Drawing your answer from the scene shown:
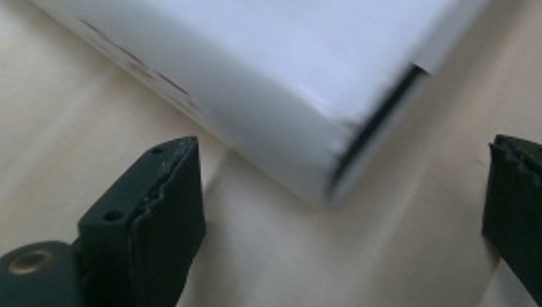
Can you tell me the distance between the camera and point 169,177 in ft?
0.258

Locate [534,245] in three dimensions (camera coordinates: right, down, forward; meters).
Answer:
(0.047, 0.017, 0.075)

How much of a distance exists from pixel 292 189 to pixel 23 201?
0.068 m

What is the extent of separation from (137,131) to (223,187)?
29 mm

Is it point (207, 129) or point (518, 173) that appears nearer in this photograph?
point (518, 173)

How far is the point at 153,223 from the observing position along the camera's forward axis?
0.229 feet

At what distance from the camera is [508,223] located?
3.20 inches

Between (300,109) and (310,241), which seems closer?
(300,109)

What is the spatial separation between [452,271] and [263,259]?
0.044 m

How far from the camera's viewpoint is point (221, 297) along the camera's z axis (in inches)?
3.99

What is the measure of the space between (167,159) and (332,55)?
3.6 centimetres

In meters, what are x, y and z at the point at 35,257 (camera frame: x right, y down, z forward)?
(-0.033, 0.015, 0.064)

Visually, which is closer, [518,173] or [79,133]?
[518,173]

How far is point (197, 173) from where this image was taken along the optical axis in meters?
0.090

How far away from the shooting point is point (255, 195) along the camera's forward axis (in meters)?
0.110

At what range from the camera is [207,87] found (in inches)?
3.41

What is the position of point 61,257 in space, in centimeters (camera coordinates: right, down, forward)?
(-2.9, 1.5, 6.4)

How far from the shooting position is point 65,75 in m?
0.129

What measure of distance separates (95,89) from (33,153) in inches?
0.93

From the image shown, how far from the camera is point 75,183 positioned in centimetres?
11.5

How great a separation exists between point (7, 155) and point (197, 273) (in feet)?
0.202
